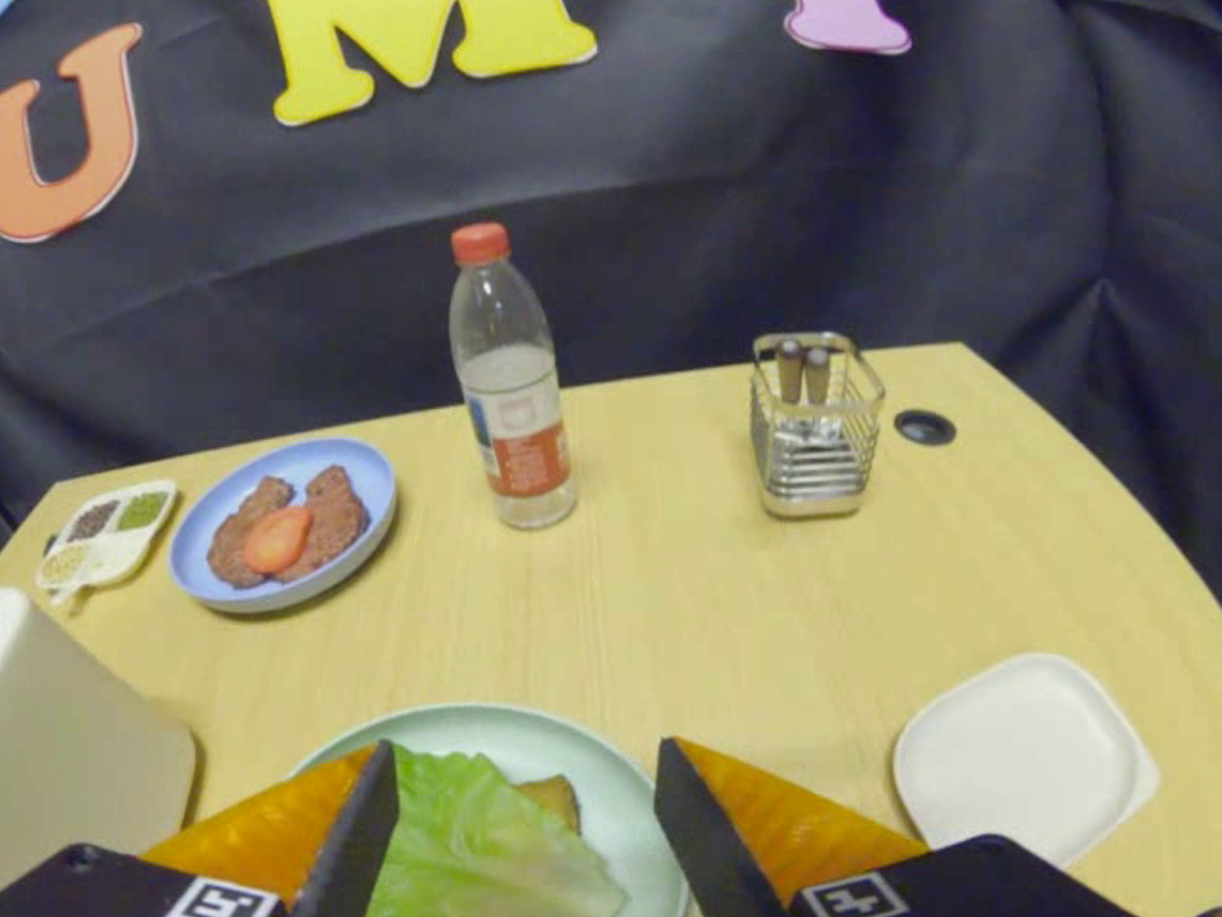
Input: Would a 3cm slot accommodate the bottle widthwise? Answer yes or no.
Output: no
